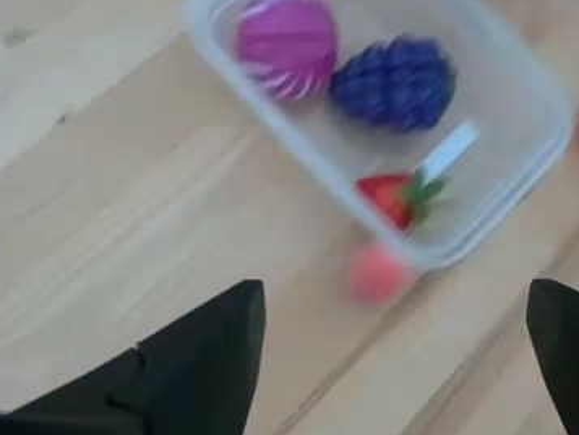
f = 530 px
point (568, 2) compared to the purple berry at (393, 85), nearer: purple berry at (393, 85)
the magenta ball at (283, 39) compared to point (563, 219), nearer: magenta ball at (283, 39)
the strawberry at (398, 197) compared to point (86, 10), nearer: strawberry at (398, 197)
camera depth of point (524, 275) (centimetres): 28.3
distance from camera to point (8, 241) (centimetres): 27.1
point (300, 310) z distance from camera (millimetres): 273
